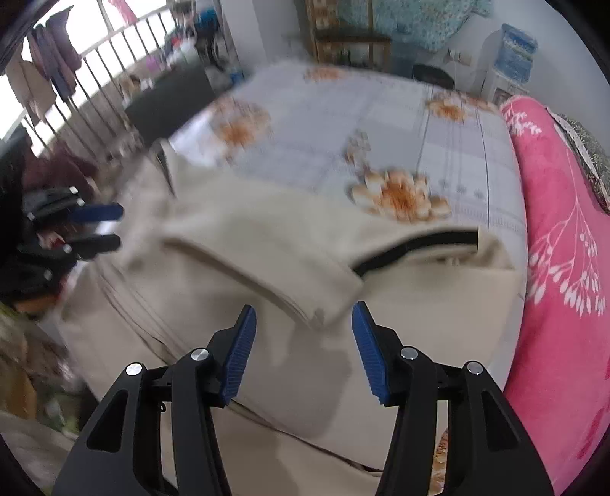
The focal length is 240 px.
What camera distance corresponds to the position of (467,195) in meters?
0.224

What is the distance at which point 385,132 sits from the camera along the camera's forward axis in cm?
29.4

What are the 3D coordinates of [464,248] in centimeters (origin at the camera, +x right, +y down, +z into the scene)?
(14.0, -0.3, 16.7)

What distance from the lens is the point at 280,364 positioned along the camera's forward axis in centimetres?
16.0

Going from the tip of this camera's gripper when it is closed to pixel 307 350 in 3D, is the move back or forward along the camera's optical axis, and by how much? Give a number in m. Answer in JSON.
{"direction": "forward", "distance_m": 0.033}

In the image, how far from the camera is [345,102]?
1.134 feet

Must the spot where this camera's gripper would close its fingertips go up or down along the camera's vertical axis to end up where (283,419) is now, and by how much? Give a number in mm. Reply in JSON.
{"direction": "down", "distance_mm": 84}

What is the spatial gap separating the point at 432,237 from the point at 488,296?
0.072 metres

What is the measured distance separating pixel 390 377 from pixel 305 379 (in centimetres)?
10.2

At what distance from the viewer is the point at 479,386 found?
0.051 m

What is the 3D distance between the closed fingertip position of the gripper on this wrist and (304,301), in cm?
4.2

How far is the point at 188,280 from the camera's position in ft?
0.693

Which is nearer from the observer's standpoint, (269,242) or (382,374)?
(382,374)

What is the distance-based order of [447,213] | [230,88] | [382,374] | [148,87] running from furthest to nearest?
[230,88] > [148,87] > [447,213] > [382,374]

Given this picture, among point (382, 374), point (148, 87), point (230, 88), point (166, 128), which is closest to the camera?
point (382, 374)

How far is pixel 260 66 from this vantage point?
1.245 m

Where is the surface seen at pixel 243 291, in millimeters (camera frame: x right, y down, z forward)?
(-52, 35, 201)

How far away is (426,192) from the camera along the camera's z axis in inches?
9.37

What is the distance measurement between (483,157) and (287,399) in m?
0.380

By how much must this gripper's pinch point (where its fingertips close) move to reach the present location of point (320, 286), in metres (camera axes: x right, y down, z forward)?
(0.013, -0.011, 0.045)

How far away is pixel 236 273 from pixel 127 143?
1.839 metres

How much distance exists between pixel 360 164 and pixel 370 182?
3.2cm

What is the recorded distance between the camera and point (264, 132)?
12.87 inches

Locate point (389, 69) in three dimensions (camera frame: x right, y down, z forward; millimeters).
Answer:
(603, -1265, 1177)

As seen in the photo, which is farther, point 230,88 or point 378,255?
point 230,88

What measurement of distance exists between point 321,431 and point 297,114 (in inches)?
16.18

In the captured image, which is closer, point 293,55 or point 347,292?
point 347,292
